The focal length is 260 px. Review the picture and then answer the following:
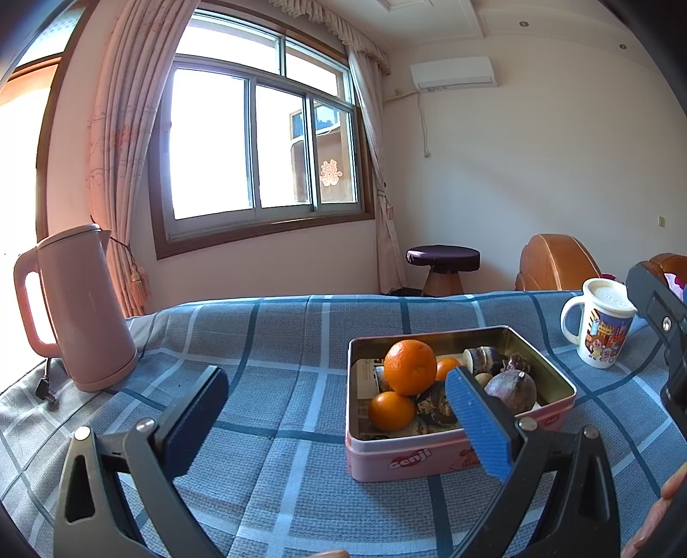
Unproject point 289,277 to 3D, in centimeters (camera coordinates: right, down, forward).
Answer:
(-28.4, -10.1, 160.1)

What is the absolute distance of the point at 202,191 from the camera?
114.7 cm

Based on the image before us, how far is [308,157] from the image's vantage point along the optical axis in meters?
1.691

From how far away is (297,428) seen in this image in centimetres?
21.9

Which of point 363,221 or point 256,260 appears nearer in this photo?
point 256,260

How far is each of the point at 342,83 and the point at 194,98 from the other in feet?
5.186

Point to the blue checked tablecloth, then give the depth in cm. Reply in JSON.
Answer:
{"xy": [279, 344], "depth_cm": 33.7}

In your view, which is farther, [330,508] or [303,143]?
[303,143]

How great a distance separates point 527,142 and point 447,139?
2.512 feet

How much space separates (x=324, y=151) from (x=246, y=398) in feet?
6.598

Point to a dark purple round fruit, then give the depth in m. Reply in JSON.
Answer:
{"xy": [511, 389], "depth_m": 0.171}

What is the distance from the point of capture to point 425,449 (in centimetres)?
14.2

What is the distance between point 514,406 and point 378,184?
7.664 feet

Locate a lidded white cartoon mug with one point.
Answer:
(601, 329)

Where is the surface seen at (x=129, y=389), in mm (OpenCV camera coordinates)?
(-268, 123, 245)

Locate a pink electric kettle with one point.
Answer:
(80, 309)

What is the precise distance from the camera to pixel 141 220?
2.746 feet

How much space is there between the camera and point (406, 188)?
236.3 cm

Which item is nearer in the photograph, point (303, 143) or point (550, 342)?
point (550, 342)

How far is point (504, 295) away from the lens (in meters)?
0.331

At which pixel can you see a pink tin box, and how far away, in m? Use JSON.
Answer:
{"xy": [430, 457], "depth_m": 0.144}

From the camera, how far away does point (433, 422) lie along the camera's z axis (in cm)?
19.9
